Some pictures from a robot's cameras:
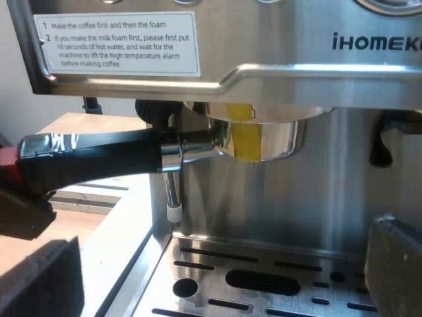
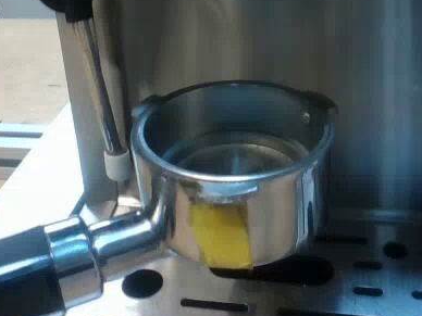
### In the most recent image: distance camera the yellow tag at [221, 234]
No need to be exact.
18 centimeters

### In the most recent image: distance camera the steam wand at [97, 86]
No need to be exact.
31 centimeters

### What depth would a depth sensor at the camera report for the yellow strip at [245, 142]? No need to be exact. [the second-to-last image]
23 centimeters

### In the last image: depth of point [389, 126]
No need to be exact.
30 centimeters

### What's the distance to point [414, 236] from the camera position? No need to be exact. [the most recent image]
31 centimeters

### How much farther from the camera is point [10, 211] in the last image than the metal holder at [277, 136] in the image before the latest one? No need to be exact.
14 centimeters

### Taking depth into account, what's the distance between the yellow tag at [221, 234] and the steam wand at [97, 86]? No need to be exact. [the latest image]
14 centimeters

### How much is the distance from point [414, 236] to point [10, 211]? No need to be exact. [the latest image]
21 centimeters

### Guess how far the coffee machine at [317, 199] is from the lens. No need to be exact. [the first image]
31 centimeters

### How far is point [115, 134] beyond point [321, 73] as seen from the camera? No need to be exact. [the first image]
9 centimeters

